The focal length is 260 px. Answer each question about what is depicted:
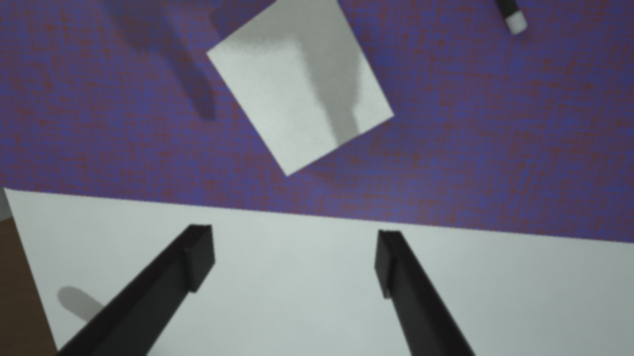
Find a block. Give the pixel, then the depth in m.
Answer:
[301,80], 0.123 m

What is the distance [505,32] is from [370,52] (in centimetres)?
7.3

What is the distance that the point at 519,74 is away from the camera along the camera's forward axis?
0.493 feet

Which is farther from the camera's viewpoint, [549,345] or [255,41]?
[549,345]

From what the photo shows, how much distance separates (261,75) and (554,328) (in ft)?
0.932

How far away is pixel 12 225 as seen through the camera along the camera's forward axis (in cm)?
127.5

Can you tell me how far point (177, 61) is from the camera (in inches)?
6.17

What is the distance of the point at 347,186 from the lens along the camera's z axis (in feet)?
0.578

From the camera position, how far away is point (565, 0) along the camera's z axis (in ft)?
0.453

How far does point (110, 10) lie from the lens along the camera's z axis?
15.0 cm

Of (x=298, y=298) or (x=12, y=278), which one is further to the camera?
(x=12, y=278)

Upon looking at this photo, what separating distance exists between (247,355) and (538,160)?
0.270 metres

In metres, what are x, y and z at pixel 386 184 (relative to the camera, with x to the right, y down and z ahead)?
(0.046, 0.004, 0.175)

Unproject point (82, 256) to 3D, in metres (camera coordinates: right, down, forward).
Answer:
(-0.184, 0.062, 0.207)

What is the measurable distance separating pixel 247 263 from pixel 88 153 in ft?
0.434

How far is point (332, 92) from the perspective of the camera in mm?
124

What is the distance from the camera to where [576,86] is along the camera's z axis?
0.495ft
